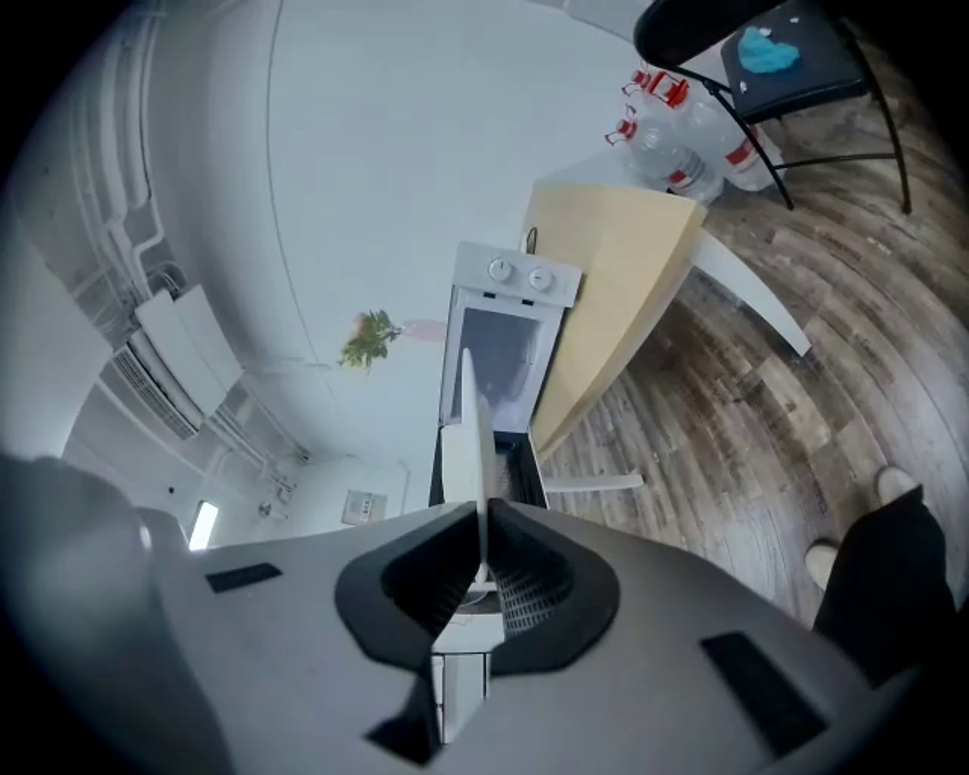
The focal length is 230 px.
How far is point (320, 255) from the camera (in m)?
0.996
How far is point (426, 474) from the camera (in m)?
3.128
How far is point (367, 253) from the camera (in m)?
1.016
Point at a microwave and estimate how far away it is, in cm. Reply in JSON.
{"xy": [509, 297], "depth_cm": 42.3}
